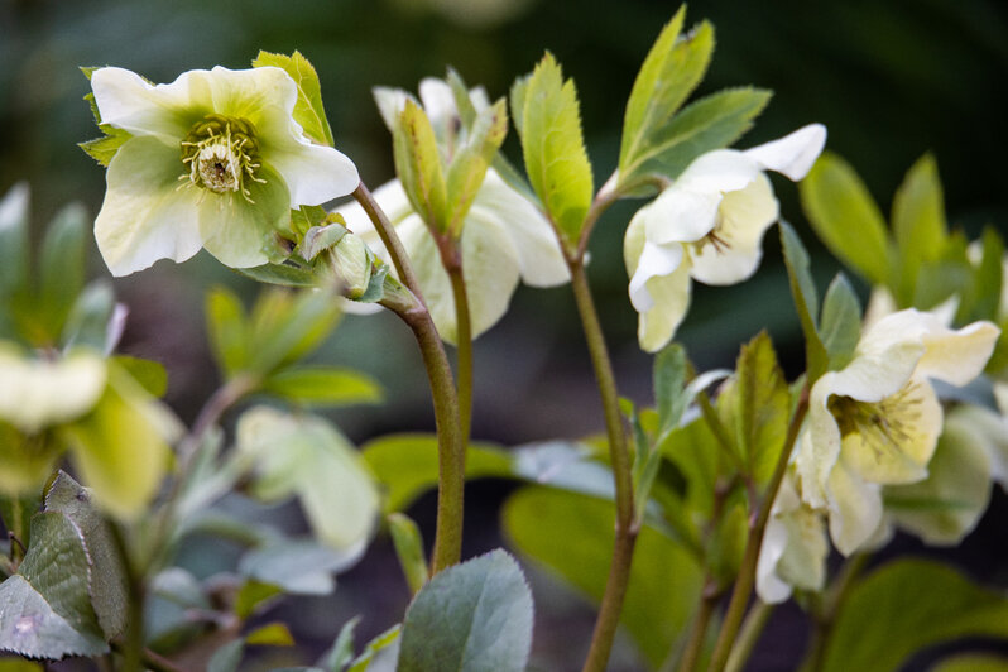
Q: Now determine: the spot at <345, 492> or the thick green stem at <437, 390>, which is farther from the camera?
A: The spot at <345, 492>
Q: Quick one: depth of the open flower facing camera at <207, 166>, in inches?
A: Roughly 13.4 inches
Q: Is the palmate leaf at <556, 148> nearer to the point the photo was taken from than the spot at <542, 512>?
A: Yes
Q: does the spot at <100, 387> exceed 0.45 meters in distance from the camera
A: No
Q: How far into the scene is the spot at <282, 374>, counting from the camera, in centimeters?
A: Roughly 48.2 centimeters
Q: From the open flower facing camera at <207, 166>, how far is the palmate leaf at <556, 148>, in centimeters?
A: Roughly 8.9 centimeters
